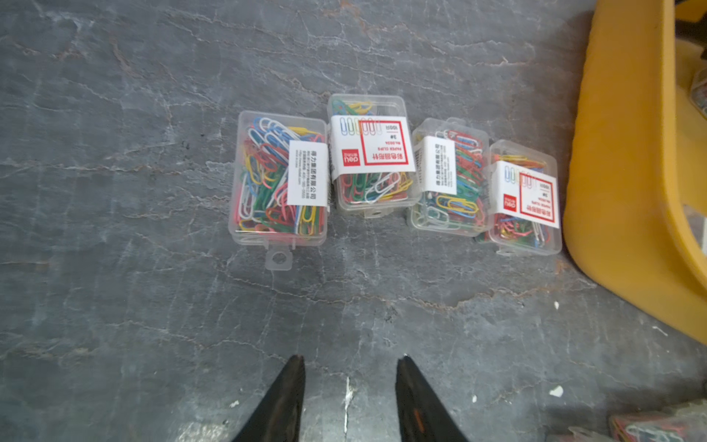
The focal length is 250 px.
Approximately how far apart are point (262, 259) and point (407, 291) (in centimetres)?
9.2

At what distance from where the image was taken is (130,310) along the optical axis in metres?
0.13

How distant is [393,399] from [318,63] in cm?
21.7

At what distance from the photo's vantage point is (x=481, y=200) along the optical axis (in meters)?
0.16

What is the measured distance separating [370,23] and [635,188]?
0.706ft

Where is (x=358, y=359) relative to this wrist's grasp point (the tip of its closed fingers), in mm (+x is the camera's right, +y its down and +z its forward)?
(4, 24, 50)

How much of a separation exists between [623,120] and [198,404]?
1.051ft

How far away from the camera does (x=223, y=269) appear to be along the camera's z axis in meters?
0.14

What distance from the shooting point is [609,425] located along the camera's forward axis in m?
0.17

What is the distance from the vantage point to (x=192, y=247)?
0.14 m

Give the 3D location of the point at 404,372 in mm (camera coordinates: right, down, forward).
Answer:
(18, 47, 83)

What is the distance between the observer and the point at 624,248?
15.6cm

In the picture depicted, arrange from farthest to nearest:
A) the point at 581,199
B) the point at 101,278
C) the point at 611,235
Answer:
the point at 581,199, the point at 611,235, the point at 101,278

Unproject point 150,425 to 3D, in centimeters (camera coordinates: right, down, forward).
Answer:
(-9.7, 9.1, 11.9)

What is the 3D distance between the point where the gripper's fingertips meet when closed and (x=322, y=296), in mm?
57

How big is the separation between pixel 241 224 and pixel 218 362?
0.07 metres

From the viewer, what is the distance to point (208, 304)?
0.14 meters

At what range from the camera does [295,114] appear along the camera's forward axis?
17.1 cm

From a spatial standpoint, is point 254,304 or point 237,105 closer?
point 254,304

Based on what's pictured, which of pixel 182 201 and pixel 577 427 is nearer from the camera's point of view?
pixel 182 201

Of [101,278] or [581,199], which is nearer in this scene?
[101,278]

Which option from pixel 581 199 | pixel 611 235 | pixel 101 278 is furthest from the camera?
pixel 581 199

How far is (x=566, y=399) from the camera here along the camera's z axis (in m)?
0.17

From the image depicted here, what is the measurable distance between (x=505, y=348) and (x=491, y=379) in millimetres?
22

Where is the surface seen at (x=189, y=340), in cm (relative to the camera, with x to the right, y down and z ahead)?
(-8.5, 5.8, 12.9)

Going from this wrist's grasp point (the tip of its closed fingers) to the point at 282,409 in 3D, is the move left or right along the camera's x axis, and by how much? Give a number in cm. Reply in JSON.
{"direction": "left", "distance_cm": 1.9}

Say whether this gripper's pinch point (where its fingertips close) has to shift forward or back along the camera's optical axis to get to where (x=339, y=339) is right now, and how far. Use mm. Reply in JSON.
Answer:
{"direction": "forward", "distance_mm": 50}
